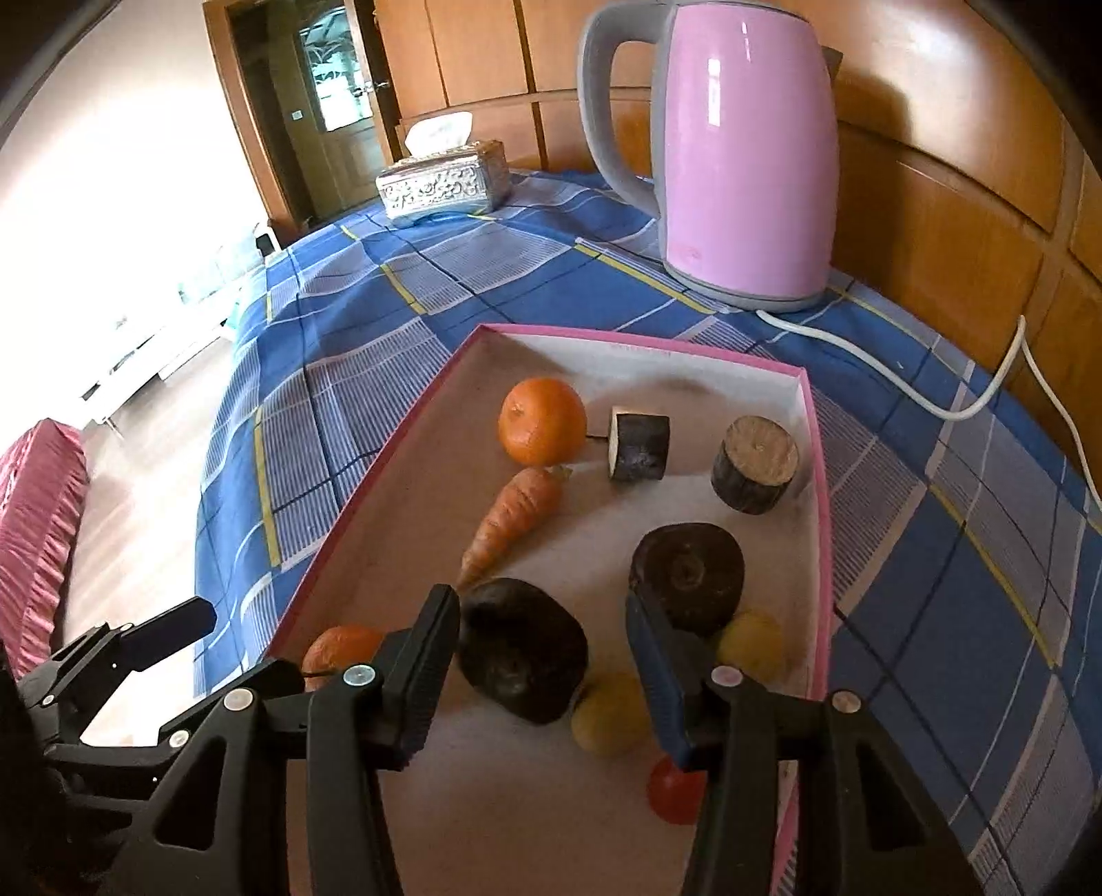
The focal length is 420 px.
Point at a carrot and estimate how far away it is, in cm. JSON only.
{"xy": [513, 520], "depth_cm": 16.2}
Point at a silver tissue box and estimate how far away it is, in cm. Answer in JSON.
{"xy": [444, 180], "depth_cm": 44.3}
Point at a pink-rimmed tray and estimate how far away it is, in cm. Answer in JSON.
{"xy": [386, 469], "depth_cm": 17.9}
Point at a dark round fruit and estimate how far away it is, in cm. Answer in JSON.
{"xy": [524, 648], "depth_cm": 11.1}
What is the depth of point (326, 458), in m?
0.223
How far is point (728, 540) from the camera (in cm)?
13.5
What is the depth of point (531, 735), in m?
0.125
